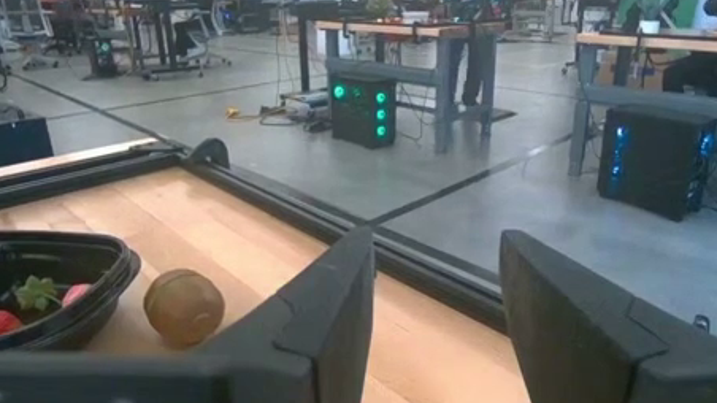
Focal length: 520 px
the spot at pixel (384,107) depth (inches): 135.5
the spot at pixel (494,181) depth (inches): 115.1
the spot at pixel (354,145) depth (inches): 142.2
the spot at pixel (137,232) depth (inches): 23.3
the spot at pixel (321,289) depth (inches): 3.0
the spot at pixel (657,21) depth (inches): 83.9
